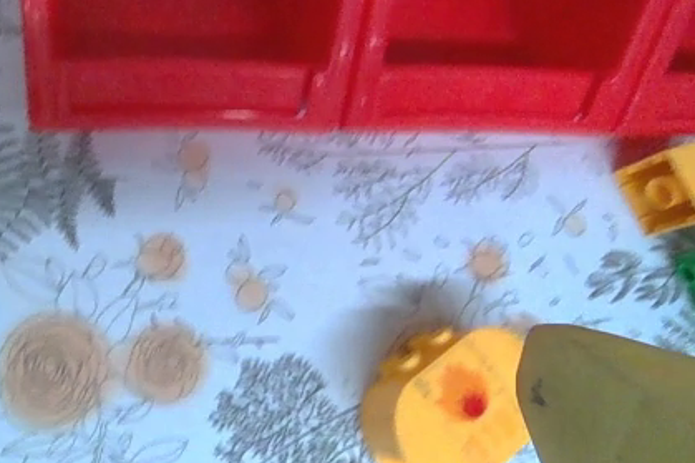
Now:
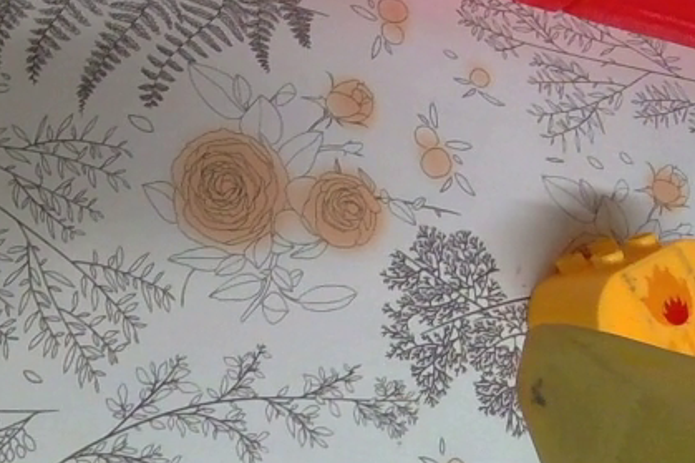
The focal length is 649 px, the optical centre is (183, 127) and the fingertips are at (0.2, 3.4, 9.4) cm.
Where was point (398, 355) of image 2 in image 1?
out of view
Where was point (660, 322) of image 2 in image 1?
[456, 421]
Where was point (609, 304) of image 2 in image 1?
[404, 414]
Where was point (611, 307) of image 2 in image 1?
[406, 417]
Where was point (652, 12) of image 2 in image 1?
[417, 113]
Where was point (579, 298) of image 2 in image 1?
[386, 408]
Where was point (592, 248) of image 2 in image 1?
[411, 344]
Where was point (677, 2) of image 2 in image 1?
[434, 102]
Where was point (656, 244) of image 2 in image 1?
[451, 340]
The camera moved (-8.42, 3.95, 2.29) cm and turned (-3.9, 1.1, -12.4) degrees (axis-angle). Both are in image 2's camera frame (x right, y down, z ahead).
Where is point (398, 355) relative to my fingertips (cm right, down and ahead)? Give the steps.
Same point in image 1: out of view, so can't triangulate
Depth ≈ 21.3 cm
Right of the camera = (x − centre x) × depth / focal length = (398 − 183) × 21.3 / 649 = 7.1 cm
Down from the camera = (y − centre y) × depth / focal length = (355 − 127) × 21.3 / 649 = 7.5 cm
Offset = (right, down, depth) − fingertips = (7.1, 7.5, 21.3) − (0.2, 3.4, 9.4) = (6.9, 4.1, 11.9) cm
Would the fingertips close on that exact spot? no
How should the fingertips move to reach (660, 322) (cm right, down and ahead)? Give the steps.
Same point in image 1: (456, 421)
Lens distortion: small
Corrected for the turn = (456, 421) rotated by (3.9, -1.1, 12.4) degrees = (372, 416)
Parallax in x = 372 − 660 = -288 px
Pixels from centre = 372 − 183 = 189 px
Depth = (focal length × move right − pixels from centre × move ahead) / parallax = (649 × (-8.42) − 189 × 2.29) / (-288) = (-5464.58 − 432.81) / (-288) = -5897.39 / (-288) = 20.5 cm
Right of the camera ≈ 15.3 cm
Down from the camera ≈ 6.3 cm
Offset = (right, down, depth) − fingertips = (15.3, 6.3, 20.5) − (0.2, 3.4, 9.4) = (15.1, 2.9, 11.1) cm
Would the fingertips close on that exact spot? no
